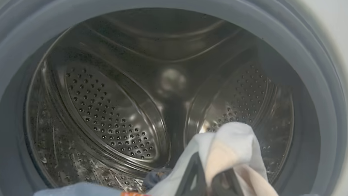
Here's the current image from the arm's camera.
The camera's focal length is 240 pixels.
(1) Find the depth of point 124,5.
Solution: 0.148 meters
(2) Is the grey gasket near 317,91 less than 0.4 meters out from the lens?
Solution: yes
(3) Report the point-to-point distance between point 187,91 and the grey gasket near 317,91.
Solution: 0.349 meters
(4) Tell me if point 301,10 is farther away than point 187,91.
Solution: no
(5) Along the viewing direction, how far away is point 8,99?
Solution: 0.179 meters
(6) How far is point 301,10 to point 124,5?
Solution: 0.112 meters
